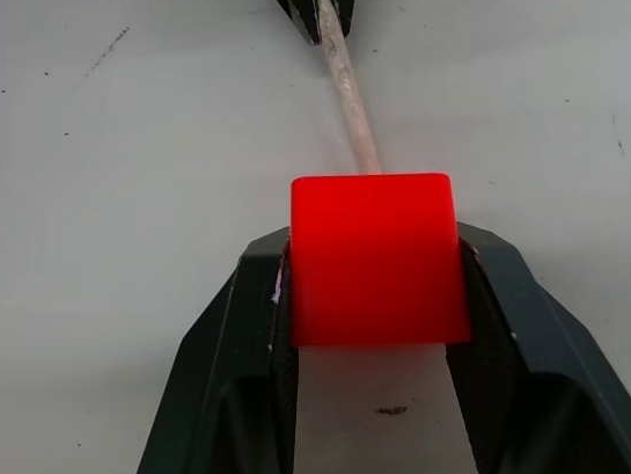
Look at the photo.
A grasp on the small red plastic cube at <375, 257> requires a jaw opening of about 3 centimetres.
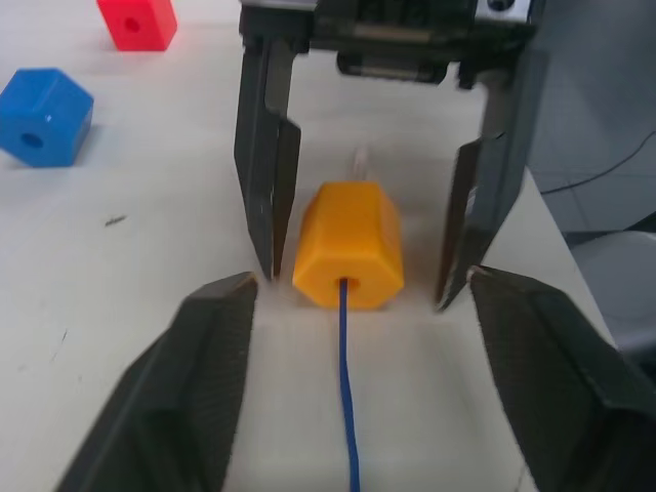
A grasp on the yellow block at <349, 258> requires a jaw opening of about 3 centimetres.
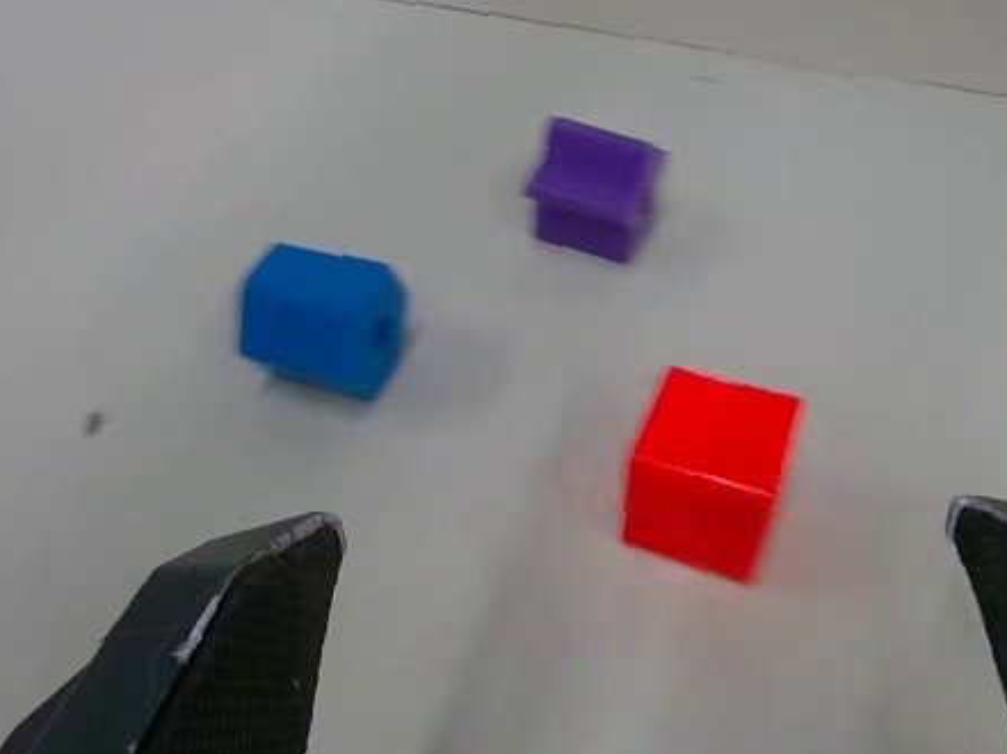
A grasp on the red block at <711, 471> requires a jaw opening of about 3 centimetres.
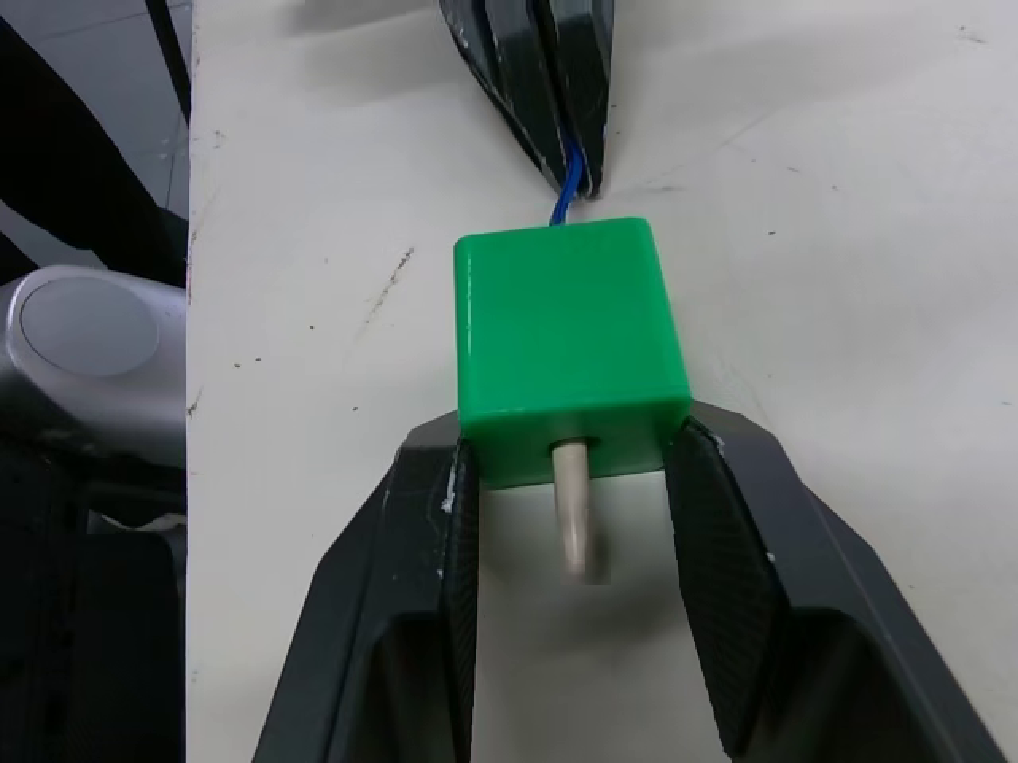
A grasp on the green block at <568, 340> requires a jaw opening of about 3 centimetres.
